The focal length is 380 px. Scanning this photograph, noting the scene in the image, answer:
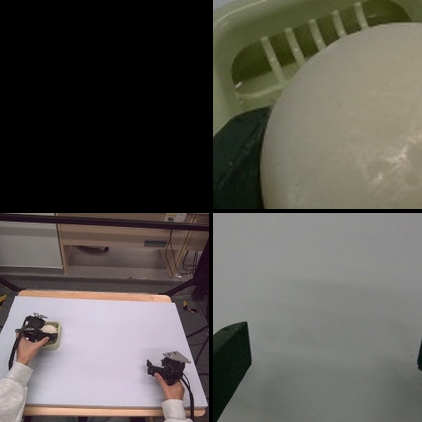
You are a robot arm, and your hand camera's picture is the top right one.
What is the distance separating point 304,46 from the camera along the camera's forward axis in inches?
5.39

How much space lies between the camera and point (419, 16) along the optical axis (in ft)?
0.41

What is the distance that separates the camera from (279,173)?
0.07 m

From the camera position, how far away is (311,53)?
0.14 metres

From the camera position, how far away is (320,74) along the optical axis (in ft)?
0.26

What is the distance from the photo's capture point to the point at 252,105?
130 mm

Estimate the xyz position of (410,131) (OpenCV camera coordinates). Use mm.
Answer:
(17, 5, 68)

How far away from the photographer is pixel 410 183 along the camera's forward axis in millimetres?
65

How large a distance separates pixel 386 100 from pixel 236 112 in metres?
0.06

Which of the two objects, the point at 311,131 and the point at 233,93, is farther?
the point at 233,93

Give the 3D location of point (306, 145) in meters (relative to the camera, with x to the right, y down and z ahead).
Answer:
(-0.002, 0.008, 0.073)

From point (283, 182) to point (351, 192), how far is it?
14 millimetres

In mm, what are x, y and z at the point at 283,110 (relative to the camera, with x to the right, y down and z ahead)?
(-7, 1, 80)

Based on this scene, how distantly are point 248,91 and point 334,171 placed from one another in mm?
71

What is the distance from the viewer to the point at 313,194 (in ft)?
0.23

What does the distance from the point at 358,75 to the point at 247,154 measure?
0.03m

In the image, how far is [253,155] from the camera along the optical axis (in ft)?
0.27

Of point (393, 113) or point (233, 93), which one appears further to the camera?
point (233, 93)
